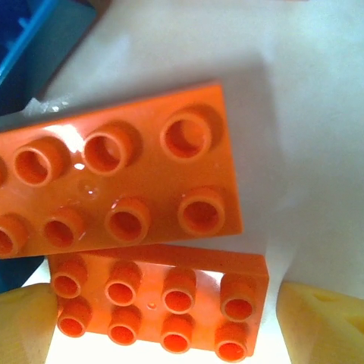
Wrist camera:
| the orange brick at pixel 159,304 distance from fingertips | 8 mm |
